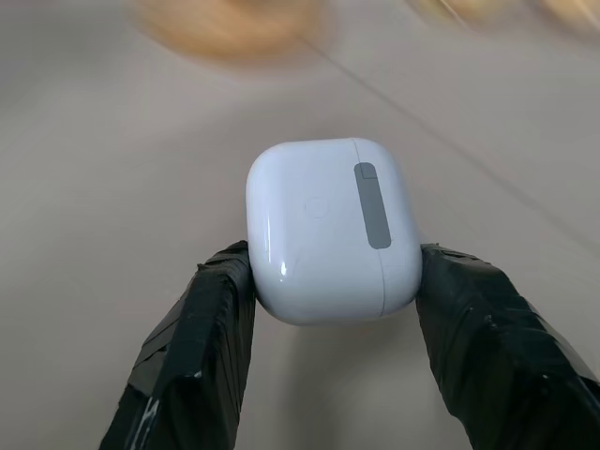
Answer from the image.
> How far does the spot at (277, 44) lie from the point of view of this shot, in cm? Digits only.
23.3
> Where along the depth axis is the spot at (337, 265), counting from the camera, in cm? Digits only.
8.2
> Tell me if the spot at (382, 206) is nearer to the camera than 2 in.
no
